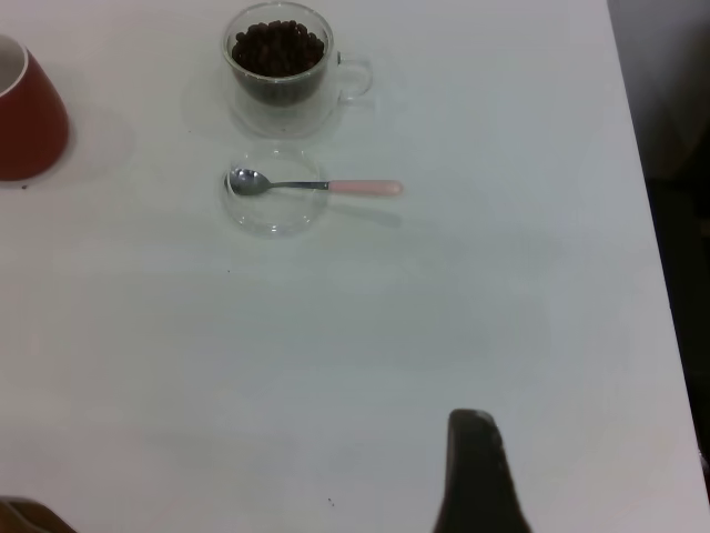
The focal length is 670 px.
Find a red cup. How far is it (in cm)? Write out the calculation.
Location: (33, 111)
Opposite edges: (34, 59), (34, 174)
Size in the image = 174 - 59 = 115 px
Actual size ≈ 9.1 cm
Distance from the camera = focal length · actual size / size in the image = 670 · 9.1 / 115 = 53.0 cm
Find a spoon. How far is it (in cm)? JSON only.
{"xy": [245, 182], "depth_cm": 54.7}
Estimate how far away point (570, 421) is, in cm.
46.5
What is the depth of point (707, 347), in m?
0.796
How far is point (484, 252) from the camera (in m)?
0.525
